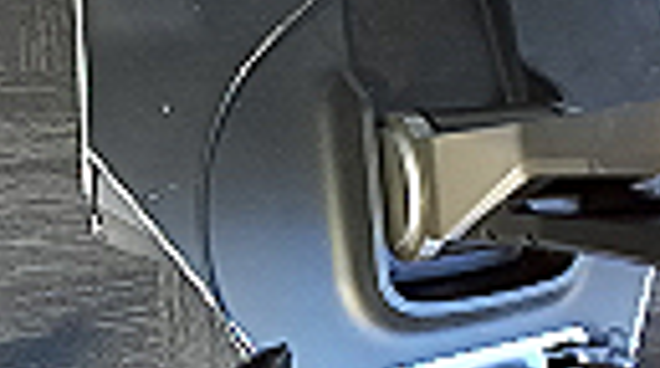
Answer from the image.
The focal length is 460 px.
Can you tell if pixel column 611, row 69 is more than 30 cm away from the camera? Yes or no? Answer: yes
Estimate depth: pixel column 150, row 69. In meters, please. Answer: Roughly 0.381 m.
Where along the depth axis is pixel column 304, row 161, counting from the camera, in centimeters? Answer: I'd estimate 40.2 cm.
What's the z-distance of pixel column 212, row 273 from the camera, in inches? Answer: Depth: 14.7 in.
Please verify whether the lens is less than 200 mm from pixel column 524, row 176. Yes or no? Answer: no
